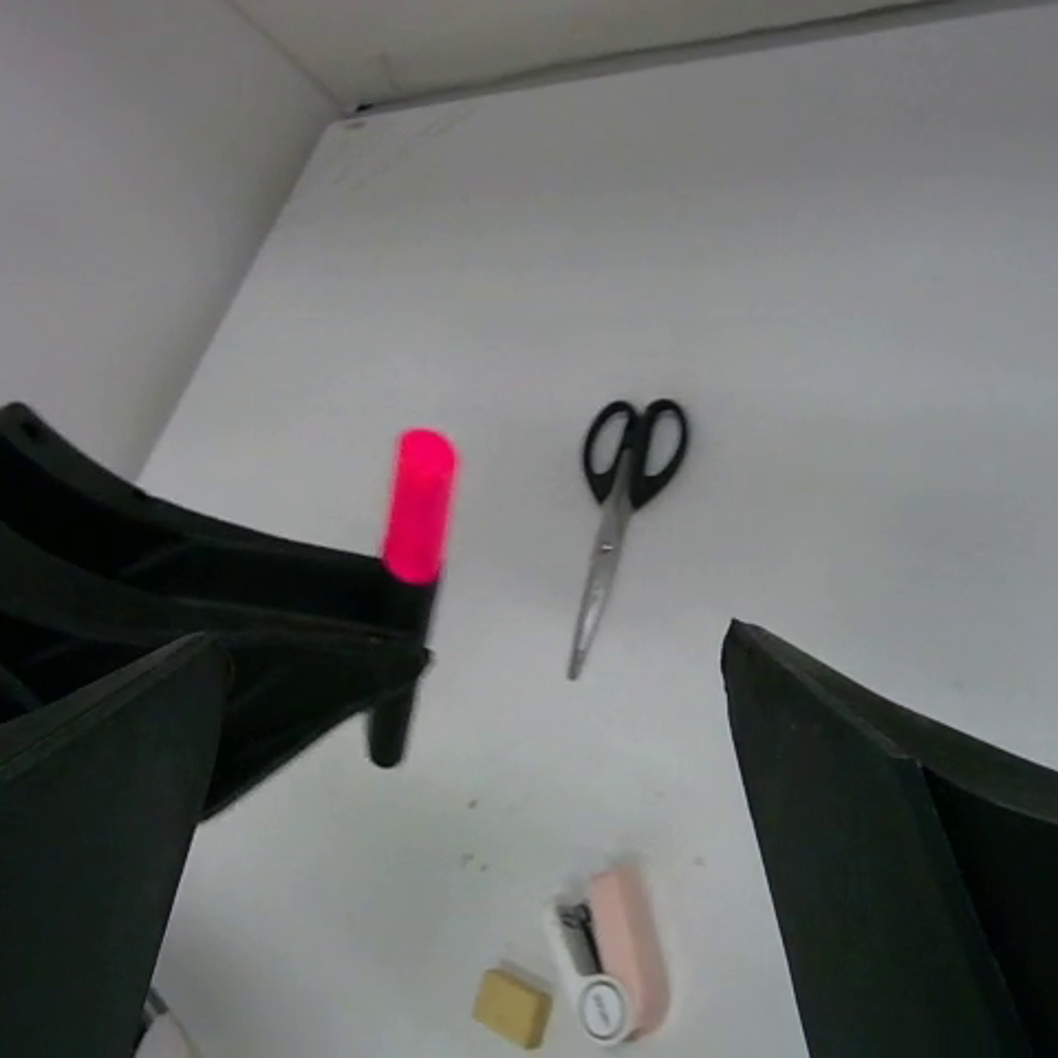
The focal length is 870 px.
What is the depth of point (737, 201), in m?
0.506
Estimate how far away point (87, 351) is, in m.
0.801
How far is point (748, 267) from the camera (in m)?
0.482
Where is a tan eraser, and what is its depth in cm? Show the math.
Location: (512, 1008)
Endpoints: (480, 992), (545, 1025)
Apparent size = √((545 - 480)² + (1025 - 992)²) = 73 px
Physical size ≈ 3.3 cm
Distance from the camera = focal length · physical size / apparent size = 870 · 3.3 / 73 = 39.3 cm
